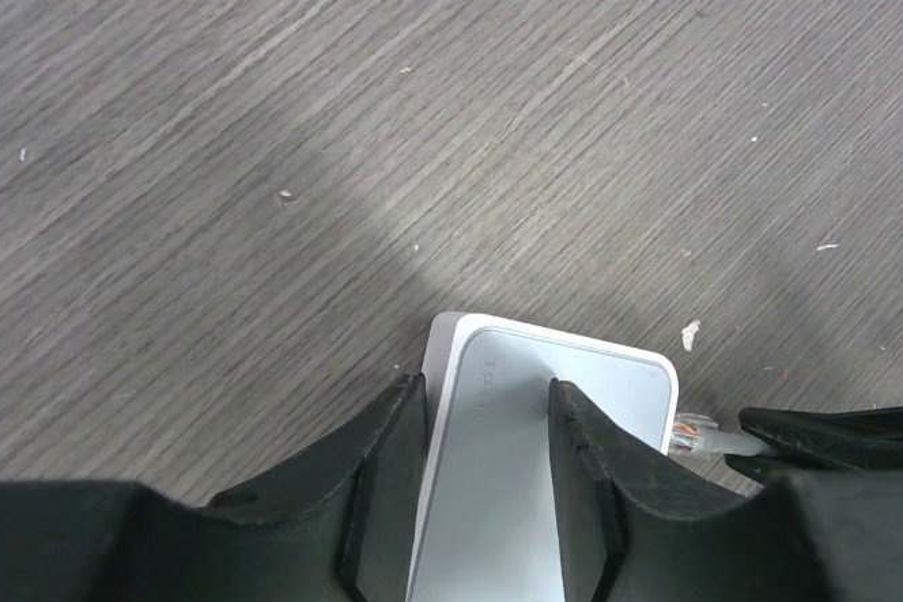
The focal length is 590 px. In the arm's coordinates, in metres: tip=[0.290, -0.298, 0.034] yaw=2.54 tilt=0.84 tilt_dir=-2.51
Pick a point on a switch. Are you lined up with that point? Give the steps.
Switch: at (518, 453)
Spot straight below the gripper: (485, 389)
Error right in the picture ≈ 0.006 m
Error up in the picture ≈ -0.015 m
Picture right, in the arm's axes = (cos(yaw), sin(yaw)) = (cos(2.54), sin(2.54)) = (-0.824, 0.566)
Picture up, in the arm's axes = (-sin(yaw), cos(yaw)) = (-0.566, -0.824)
Move = error right × picture right + error up × picture up = 0.006 × (-0.824, 0.566) + (-0.015) × (-0.566, -0.824) = (0.004, 0.016) m
New position = tip + move = (0.290, -0.298) + (0.004, 0.016) = (0.294, -0.282) m
Length of the move = √(0.004² + 0.016²) = 0.016 m
Lined up (within 0.02 m)? 0.016 < 0.02, so yes
